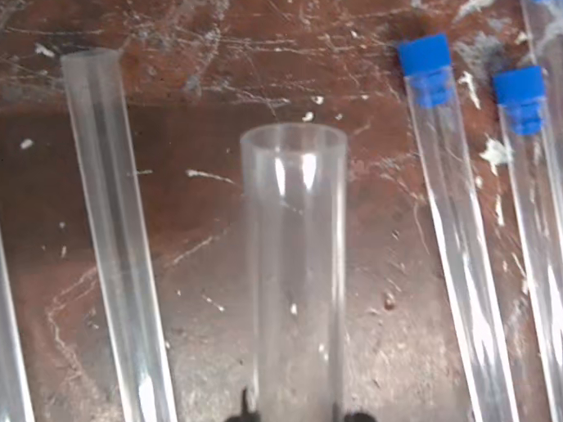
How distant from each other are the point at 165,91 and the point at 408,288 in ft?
0.329

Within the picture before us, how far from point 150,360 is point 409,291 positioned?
0.281 feet

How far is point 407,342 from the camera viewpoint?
193 millimetres

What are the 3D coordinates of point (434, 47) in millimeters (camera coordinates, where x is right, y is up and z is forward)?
(47, 48, 163)

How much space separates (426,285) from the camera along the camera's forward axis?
191 millimetres

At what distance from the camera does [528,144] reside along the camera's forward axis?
187mm

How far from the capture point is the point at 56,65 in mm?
160

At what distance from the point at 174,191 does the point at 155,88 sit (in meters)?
0.030

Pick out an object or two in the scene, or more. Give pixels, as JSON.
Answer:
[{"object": "open tube", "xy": [295, 259]}]

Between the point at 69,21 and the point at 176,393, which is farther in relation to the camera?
the point at 176,393

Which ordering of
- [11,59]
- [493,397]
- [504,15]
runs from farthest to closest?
[493,397] > [504,15] > [11,59]

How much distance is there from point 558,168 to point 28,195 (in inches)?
6.82

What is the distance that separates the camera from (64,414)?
0.176m

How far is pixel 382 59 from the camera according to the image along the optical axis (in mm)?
176

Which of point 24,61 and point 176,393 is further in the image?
point 176,393

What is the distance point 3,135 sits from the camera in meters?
0.160

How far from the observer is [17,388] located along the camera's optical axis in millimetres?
173

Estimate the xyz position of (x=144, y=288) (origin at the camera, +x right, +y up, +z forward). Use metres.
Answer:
(-0.041, -0.021, 0.174)
